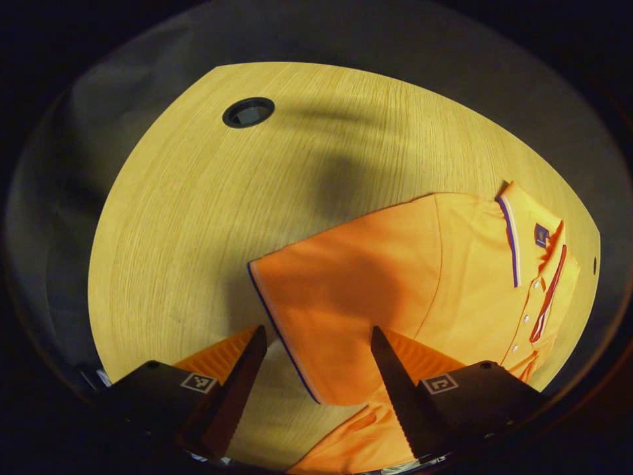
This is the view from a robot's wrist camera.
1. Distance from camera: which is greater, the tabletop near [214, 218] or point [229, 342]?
tabletop near [214, 218]
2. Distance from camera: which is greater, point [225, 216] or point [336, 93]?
point [336, 93]
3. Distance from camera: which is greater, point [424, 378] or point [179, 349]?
point [179, 349]
